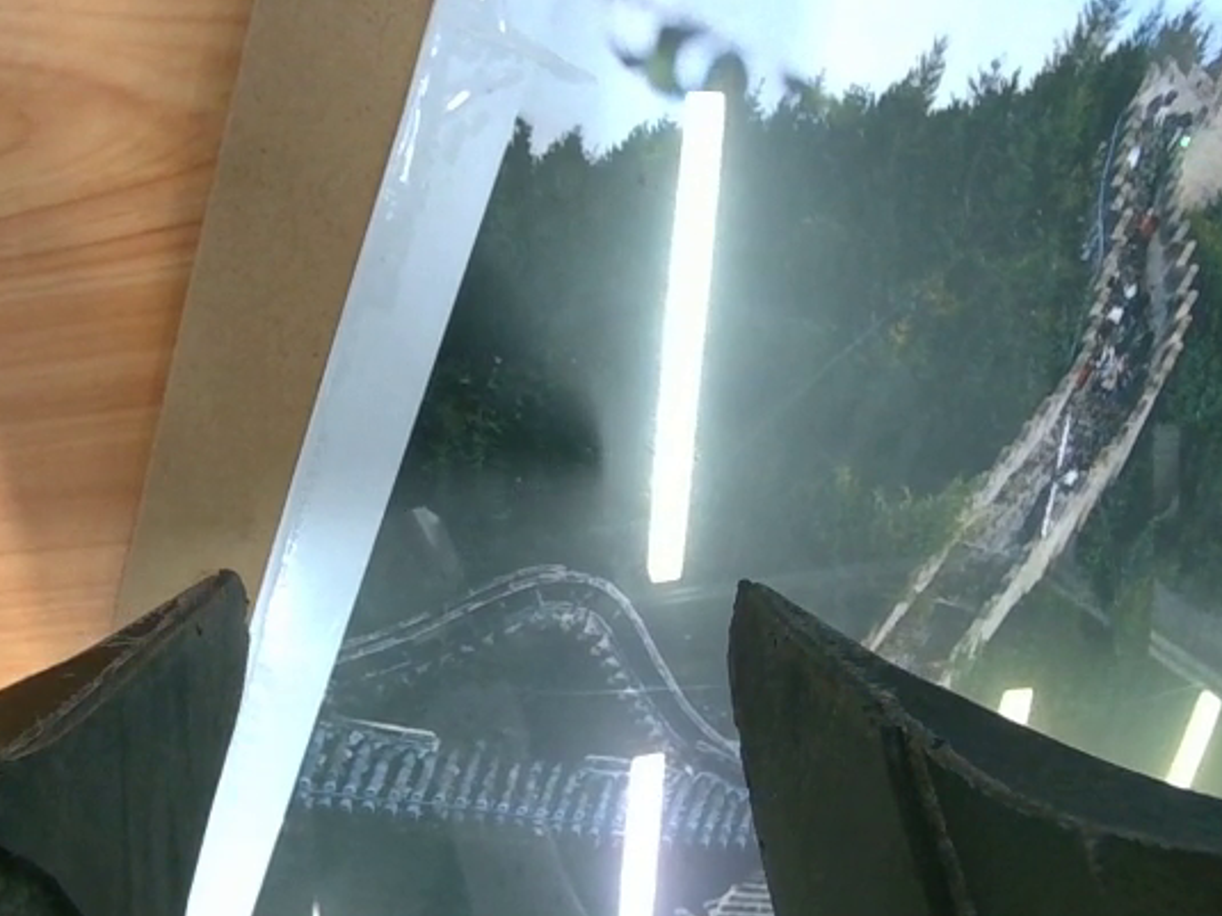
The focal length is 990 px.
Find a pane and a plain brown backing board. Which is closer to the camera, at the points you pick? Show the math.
Pane: at (942, 339), depth ≈ 17.9 cm
Plain brown backing board: at (343, 1), depth ≈ 13.9 cm
Comparison: 13.9 < 17.9
Answer: plain brown backing board
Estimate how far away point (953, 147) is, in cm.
16.4
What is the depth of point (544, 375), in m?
0.167
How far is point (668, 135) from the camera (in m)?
0.154
